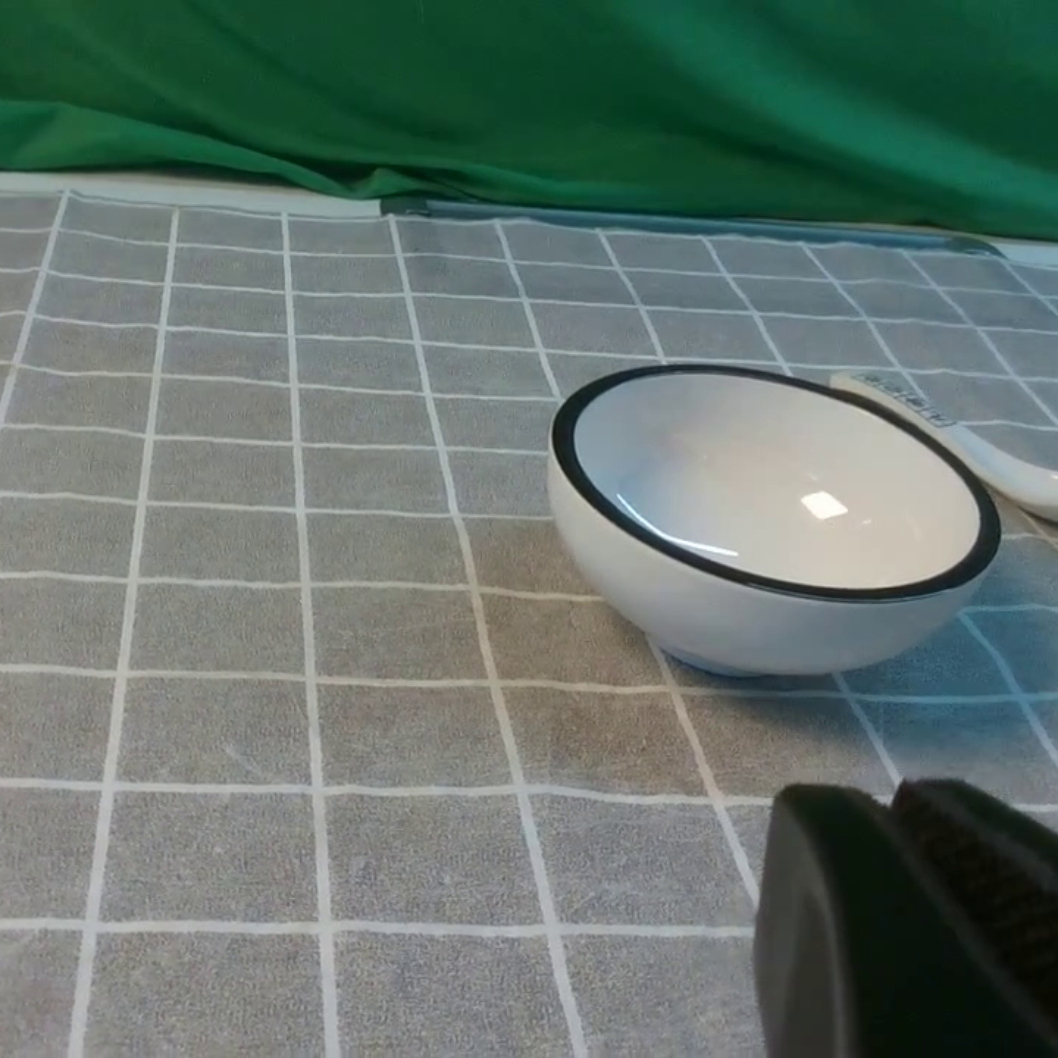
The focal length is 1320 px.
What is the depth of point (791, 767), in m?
0.328
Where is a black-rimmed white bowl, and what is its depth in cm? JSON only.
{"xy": [775, 516], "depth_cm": 37.4}
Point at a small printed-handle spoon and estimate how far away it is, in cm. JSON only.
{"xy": [1030, 476], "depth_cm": 43.8}
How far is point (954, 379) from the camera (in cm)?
51.6
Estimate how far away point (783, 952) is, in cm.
11.0
